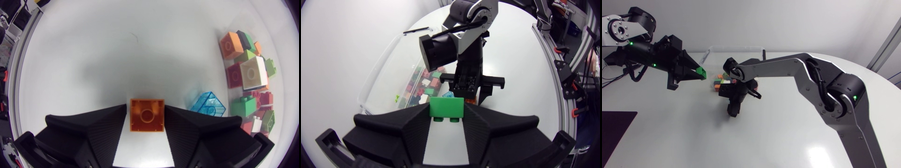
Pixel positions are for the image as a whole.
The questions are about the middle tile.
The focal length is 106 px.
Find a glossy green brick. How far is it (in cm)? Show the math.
Pixel: (446, 107)
Edges: (446, 117), (446, 97)
Span in pixels = 117 − 97 = 20 px
Actual span ≈ 1.9 cm
Depth = focal length × actual span / span in pixels = 106 × 1.9 / 20 = 10.1 cm
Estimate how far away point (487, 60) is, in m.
0.384
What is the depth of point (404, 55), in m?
0.382
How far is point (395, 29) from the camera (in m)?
0.666
